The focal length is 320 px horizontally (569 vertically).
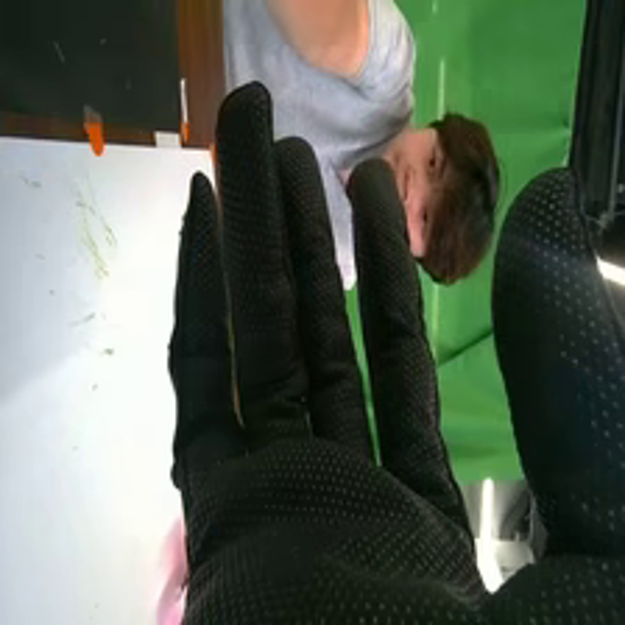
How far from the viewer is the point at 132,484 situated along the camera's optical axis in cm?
25.9

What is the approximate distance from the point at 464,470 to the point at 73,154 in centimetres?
192.5

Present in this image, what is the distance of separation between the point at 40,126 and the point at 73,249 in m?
0.044

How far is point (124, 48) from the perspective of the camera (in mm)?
249

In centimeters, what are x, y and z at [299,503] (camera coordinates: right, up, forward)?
(-0.4, -2.5, 7.3)

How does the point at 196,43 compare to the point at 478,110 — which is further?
the point at 478,110

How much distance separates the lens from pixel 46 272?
7.35 inches

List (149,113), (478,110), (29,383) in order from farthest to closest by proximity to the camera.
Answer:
(478,110)
(149,113)
(29,383)

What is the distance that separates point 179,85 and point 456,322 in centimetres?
161.7

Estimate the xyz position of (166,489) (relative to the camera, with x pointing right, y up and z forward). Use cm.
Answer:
(-14.5, -9.8, 30.4)

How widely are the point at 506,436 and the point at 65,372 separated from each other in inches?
77.32

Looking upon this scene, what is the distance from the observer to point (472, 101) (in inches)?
56.55

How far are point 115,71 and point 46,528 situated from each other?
186 mm

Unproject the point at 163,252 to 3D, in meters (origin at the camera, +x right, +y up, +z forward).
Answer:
(-0.148, 0.032, 0.305)

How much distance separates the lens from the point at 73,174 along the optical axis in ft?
0.671

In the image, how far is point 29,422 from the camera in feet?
0.582

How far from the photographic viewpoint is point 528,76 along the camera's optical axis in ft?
4.617

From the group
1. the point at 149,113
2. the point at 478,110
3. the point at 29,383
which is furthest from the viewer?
the point at 478,110

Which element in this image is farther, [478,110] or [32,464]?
[478,110]

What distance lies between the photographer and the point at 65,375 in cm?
19.9

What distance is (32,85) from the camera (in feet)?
0.584

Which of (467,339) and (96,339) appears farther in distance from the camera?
(467,339)

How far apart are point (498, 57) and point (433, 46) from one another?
0.287 metres
